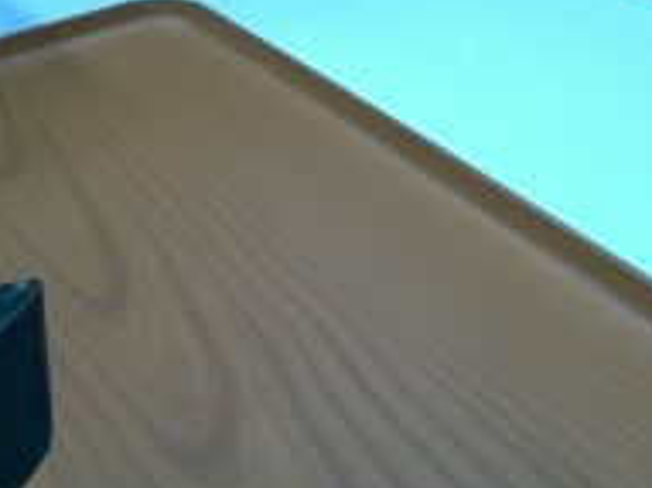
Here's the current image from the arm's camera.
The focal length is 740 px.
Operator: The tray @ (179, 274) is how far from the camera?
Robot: 0.263 metres.
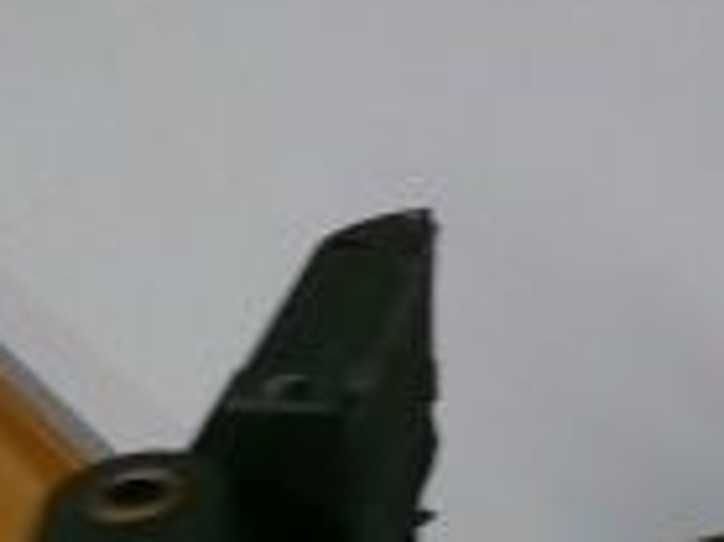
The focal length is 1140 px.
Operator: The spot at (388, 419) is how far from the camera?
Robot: 0.079 metres.
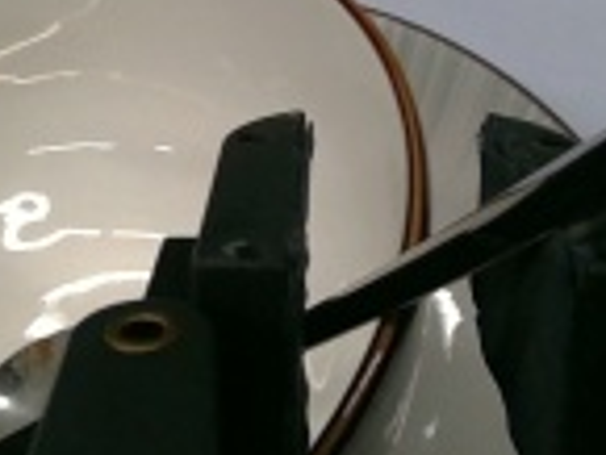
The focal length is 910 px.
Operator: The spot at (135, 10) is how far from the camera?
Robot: 0.144 metres.
